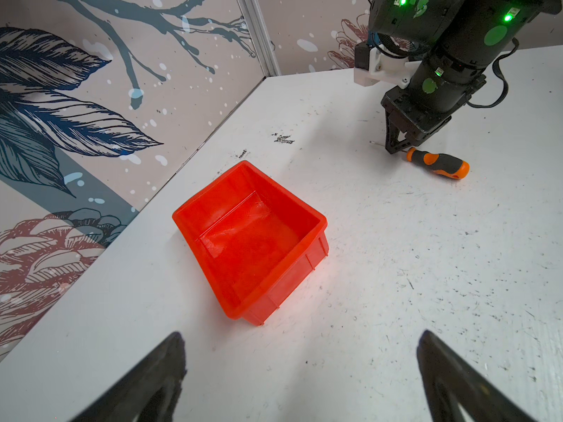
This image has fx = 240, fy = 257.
**Question:** depth from camera for the point at x=95, y=392
[mm]
**Answer:** 295mm.

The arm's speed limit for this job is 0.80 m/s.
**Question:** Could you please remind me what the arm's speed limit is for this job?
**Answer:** The arm's speed limit for this job is 0.80 m/s.

**Question:** Is the point at x=366, y=277 or is the point at x=442, y=345 the farther one from the camera?
**Answer:** The point at x=366, y=277.

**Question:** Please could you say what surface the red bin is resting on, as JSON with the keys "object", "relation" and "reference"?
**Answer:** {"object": "red bin", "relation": "on", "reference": "white tabletop"}

**Question:** Give the depth of the screwdriver at x=437, y=165 relative to the camera. [mm]
**Answer:** 298mm.

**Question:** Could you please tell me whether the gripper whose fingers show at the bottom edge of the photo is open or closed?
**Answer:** The gripper is open, with its two fingers spread well apart.

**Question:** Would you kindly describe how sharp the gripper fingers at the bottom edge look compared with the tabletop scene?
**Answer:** The fingers at the bottom edge are blurry, while the tabletop scene looks fairly sharp.

**Question:** please estimate depth for the point at x=240, y=175
[mm]
**Answer:** 381mm.

